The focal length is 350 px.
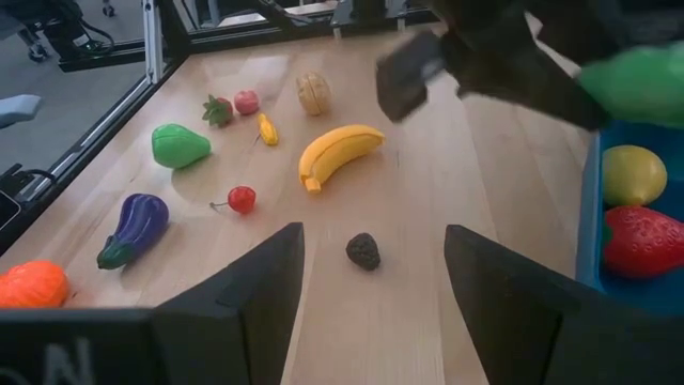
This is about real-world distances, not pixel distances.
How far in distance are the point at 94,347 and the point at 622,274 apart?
0.888 ft

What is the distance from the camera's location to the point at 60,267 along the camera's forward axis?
0.320 meters

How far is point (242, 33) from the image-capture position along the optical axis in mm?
647

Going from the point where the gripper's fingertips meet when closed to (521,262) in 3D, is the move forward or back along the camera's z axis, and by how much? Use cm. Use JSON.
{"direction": "back", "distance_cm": 3.0}

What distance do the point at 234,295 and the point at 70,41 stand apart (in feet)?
2.866

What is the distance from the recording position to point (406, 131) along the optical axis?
379mm

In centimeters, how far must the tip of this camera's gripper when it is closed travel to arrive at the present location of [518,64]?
14.2

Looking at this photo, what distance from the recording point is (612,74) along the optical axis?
6.36 inches

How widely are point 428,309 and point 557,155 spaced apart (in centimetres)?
19.7

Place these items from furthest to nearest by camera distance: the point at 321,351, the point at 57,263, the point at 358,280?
the point at 57,263
the point at 358,280
the point at 321,351

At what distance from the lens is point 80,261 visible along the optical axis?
0.322 m

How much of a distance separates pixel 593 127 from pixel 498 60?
62mm

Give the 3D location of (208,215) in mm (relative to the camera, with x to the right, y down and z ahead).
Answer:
(-128, 24, 337)

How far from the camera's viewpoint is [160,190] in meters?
0.378

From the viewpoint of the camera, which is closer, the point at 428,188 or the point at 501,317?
the point at 501,317

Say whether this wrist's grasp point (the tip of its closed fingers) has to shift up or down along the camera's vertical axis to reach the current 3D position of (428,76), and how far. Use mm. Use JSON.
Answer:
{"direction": "up", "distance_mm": 78}

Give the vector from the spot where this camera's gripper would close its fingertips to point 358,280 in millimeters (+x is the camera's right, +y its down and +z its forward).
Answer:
(3, 48, 150)

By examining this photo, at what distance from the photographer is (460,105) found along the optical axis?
397 millimetres

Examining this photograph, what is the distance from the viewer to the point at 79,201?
391mm

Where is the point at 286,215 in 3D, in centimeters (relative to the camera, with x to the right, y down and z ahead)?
(-4.9, 2.2, 32.0)

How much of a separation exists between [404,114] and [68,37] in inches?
31.17

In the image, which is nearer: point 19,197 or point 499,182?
point 499,182

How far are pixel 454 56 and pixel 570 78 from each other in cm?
6.1

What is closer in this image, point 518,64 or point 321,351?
point 518,64

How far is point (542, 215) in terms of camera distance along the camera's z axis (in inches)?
10.76

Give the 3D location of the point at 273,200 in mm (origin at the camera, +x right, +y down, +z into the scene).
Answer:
(-66, 9, 337)

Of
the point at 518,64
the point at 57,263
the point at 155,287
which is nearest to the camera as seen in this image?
the point at 518,64
